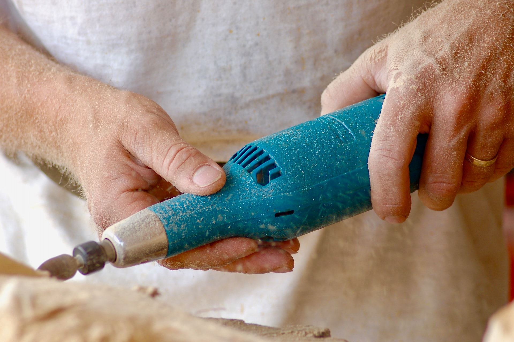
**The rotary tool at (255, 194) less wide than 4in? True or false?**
True.

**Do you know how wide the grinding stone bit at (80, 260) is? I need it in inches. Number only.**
0.5

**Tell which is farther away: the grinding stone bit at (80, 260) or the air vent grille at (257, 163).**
air vent grille

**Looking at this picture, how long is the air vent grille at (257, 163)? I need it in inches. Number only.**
1.1

